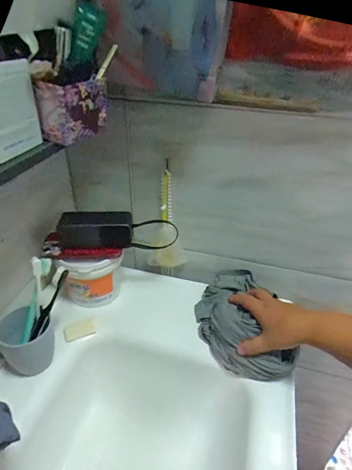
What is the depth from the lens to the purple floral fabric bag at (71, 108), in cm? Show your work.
Edges: (36, 108), (108, 108)
Real size across the view ~ 9.4 cm
Apparent size = 108 - 36 = 72 px
Focal length ~ 320 px
Distance = focal length * real size / apparent size = 320 * 9.4 / 72 = 41.8 cm
